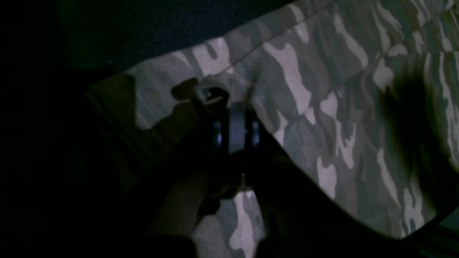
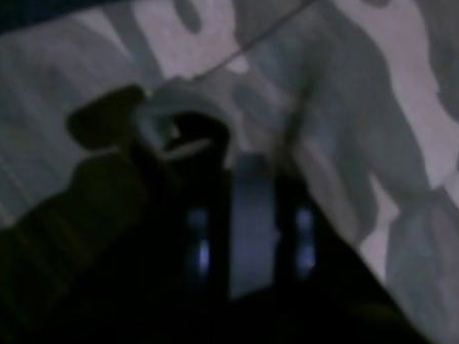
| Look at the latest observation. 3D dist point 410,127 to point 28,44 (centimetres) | 9.6 |
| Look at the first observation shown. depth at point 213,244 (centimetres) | 14.2 |
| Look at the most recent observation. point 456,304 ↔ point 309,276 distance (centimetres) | 9.5 |
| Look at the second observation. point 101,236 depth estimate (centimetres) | 12.8 |
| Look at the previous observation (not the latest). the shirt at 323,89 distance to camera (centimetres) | 14.9 |
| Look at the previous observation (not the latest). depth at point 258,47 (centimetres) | 13.6 |
